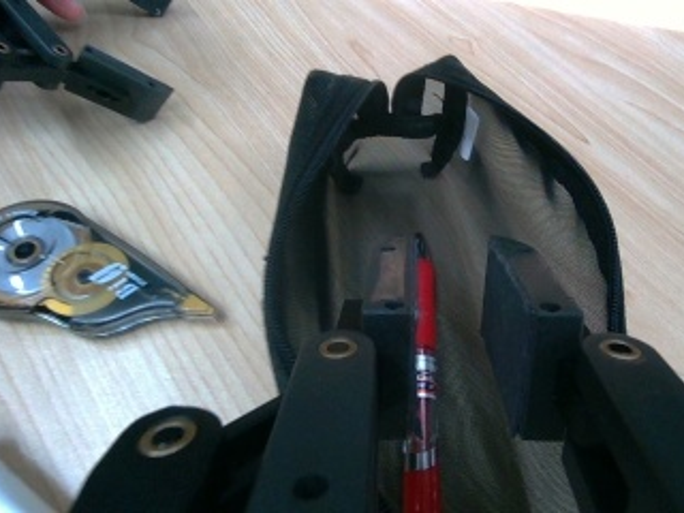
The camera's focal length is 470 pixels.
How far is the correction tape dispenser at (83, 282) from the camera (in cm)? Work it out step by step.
Real span ≈ 4.4 cm
Endpoints: (73, 331), (97, 224)
Span in the image = sqrt((97 - 73)^2 + (331 - 224)^2) = 110 px
Distance from the camera = focal length * real span / span in the image = 470 * 4.4 / 110 = 18.8 cm
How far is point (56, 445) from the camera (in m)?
0.16
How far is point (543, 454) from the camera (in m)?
0.17
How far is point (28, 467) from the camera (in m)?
0.15
